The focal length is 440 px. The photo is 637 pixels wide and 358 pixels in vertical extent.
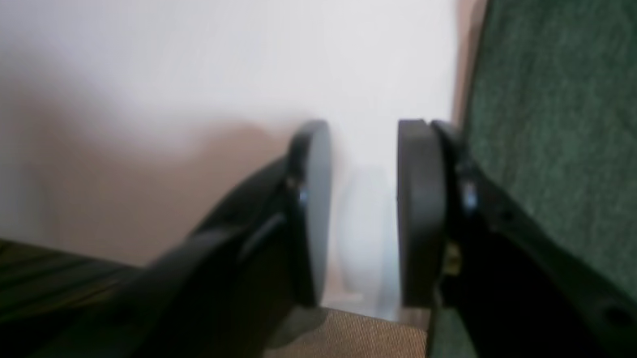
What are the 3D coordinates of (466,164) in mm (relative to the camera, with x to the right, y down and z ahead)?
(31, -3, 90)

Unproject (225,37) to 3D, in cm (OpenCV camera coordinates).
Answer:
(-3.6, -5.6, 17.8)

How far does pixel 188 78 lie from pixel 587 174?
0.153 meters

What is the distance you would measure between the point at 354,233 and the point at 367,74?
59 millimetres

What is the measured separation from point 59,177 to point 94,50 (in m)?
0.058

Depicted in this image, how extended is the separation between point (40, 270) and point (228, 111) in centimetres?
51.2

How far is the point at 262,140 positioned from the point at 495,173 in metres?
0.088

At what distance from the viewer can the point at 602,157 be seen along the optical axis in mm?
132

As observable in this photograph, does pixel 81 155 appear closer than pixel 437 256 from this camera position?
No

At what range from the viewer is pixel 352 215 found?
162mm

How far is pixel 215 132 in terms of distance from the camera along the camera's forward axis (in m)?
0.181

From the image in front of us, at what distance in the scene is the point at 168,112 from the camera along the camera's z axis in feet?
0.619

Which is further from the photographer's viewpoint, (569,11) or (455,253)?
(569,11)

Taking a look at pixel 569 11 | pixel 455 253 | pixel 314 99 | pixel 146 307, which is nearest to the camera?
pixel 146 307

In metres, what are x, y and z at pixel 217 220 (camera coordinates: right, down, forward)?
(-0.019, 0.008, 0.086)

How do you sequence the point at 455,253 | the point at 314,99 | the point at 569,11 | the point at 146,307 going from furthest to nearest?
1. the point at 314,99
2. the point at 569,11
3. the point at 455,253
4. the point at 146,307

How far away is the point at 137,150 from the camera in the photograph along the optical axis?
19.5 centimetres

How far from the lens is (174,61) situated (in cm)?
18.6

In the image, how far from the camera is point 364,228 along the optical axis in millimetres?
161

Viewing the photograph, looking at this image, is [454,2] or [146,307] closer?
[146,307]

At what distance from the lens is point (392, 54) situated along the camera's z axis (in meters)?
0.155

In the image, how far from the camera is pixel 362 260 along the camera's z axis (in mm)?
162
